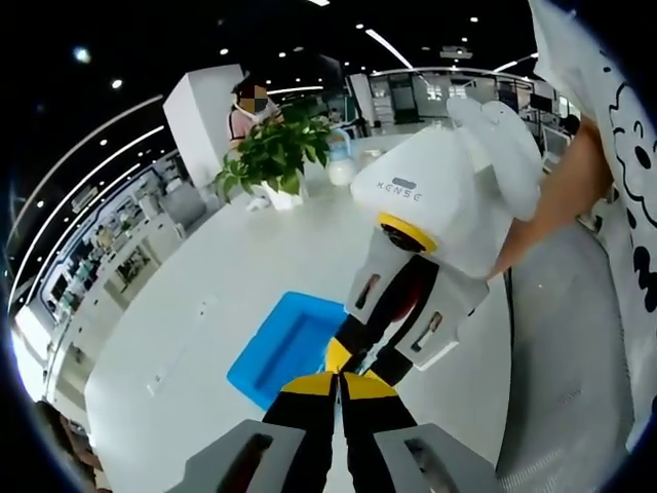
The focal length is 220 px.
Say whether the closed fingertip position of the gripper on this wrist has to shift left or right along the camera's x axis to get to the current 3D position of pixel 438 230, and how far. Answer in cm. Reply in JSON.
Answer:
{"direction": "right", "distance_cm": 3.2}

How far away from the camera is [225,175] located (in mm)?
574

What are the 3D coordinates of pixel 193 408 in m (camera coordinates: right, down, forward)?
(-0.260, 0.252, 0.255)

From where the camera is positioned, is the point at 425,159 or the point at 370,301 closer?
the point at 425,159

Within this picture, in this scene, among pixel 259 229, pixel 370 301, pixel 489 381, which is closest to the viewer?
pixel 370 301

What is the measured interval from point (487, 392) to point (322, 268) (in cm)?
37.0

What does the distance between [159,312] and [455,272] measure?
2.413 ft

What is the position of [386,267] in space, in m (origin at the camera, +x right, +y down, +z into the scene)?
(0.031, 0.002, 0.147)

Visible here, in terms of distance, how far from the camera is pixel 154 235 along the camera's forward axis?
5.807ft

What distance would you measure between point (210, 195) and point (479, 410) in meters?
2.73

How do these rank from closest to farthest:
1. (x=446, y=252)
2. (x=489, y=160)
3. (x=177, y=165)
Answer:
(x=489, y=160) < (x=446, y=252) < (x=177, y=165)

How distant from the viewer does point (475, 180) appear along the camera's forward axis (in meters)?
0.07

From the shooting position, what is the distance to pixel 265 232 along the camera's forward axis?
0.64 metres

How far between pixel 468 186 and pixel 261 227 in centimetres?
69.0

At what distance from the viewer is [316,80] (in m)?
4.00

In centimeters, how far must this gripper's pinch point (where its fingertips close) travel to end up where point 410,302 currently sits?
7.0

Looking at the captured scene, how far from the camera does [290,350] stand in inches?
12.48

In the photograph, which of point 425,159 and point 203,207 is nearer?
point 425,159

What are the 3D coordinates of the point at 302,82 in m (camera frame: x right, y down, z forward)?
(-0.978, -4.650, 4.024)

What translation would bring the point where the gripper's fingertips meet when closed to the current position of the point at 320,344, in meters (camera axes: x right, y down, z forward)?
(-0.034, 0.062, 0.200)

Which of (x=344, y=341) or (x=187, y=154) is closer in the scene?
(x=344, y=341)

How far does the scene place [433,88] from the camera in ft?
12.51

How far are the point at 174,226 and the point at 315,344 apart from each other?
7.738 feet

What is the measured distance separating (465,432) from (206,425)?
37.5 centimetres

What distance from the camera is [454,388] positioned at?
21.4cm

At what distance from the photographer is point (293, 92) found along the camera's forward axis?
13.677 ft

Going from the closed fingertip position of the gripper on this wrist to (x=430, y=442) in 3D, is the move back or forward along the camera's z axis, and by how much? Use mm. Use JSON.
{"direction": "back", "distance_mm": 70}
